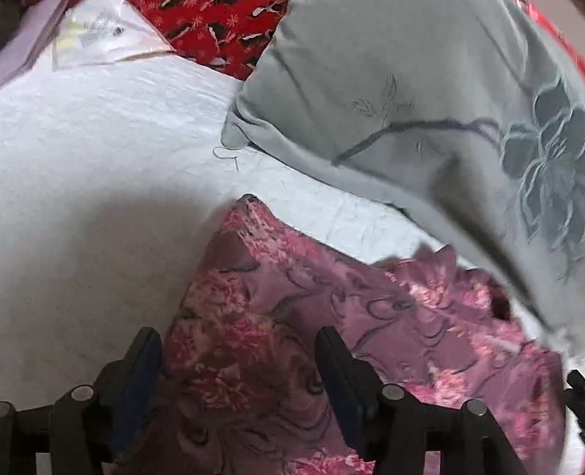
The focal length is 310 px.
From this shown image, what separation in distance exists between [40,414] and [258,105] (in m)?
0.236

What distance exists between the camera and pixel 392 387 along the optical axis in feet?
0.257

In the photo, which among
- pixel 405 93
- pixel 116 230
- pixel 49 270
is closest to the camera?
pixel 49 270

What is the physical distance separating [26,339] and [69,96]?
0.221 meters

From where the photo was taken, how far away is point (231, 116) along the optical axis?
0.234 meters

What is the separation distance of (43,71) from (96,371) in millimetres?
322

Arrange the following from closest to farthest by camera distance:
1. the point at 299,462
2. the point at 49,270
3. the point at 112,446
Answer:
the point at 112,446
the point at 299,462
the point at 49,270

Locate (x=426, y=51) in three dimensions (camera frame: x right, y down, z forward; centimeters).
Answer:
(10.2, -13.2, 17.5)

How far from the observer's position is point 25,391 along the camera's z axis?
0.277 feet

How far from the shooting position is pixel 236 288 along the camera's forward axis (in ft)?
0.434

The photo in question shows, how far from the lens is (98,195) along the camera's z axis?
159 mm

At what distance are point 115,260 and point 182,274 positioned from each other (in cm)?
3.8

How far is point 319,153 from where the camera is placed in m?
0.237

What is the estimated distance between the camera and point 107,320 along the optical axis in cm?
12.3

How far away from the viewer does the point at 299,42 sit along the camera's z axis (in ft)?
0.639

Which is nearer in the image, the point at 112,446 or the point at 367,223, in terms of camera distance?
the point at 112,446

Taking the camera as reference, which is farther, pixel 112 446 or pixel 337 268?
pixel 337 268

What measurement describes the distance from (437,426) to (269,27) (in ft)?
1.213

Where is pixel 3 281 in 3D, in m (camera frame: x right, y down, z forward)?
(-0.149, 0.021, 0.105)

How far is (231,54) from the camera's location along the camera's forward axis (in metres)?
0.321

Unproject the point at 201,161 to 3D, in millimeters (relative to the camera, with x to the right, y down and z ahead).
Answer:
(-64, -56, 208)

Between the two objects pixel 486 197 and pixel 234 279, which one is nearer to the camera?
pixel 234 279

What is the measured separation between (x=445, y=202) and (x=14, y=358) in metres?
0.314
